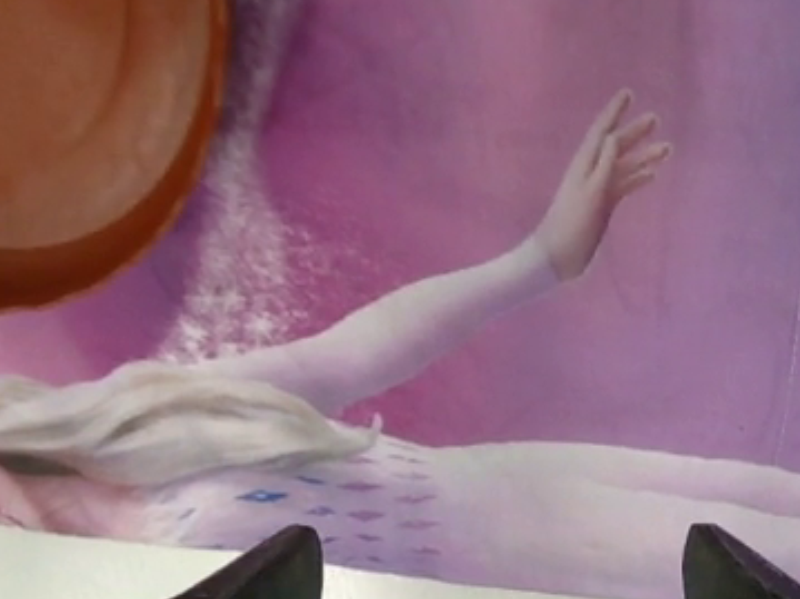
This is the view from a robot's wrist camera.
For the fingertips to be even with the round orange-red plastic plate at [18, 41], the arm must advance 13.6 cm.
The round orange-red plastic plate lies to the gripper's left.
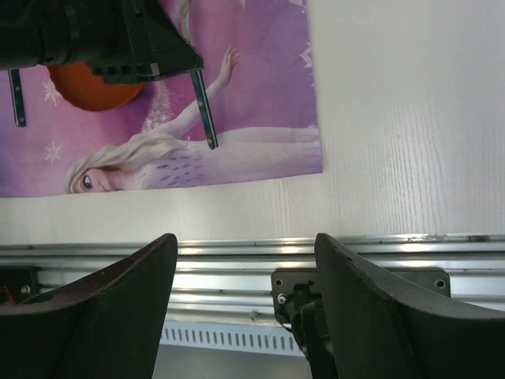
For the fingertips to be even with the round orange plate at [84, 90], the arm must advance 30.2 cm.
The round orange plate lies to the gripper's left.
